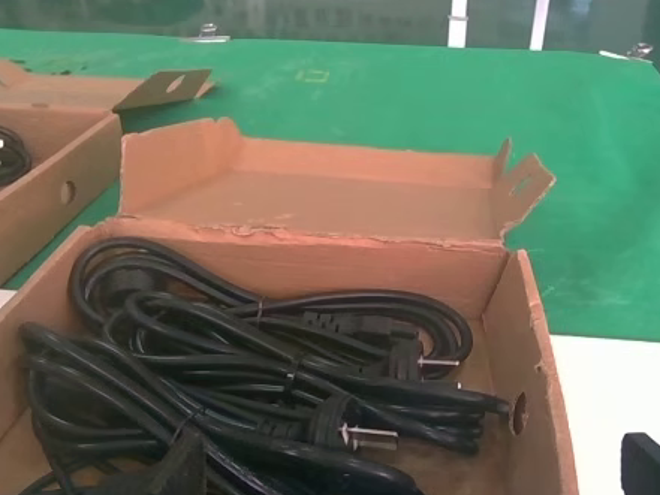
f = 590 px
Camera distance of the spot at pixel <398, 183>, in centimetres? Approx. 49.0 centimetres.
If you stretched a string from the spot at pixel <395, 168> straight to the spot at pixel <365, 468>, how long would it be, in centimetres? Approx. 31.8 centimetres.
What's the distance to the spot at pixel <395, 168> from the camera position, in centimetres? Approx. 49.8 centimetres.
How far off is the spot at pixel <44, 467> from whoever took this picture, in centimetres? Approx. 27.8 centimetres.
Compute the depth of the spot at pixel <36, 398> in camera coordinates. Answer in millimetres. Approx. 276 millimetres.
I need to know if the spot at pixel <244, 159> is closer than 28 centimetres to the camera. No.
